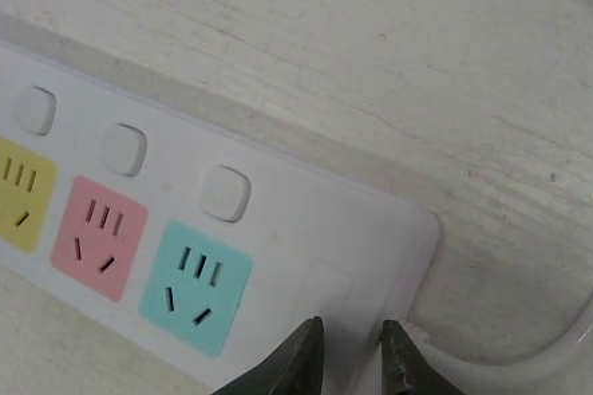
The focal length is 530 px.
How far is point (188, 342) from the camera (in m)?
0.17
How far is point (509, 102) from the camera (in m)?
0.16
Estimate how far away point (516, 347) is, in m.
0.16
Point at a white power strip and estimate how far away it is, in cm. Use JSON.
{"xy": [190, 237], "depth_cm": 16.6}
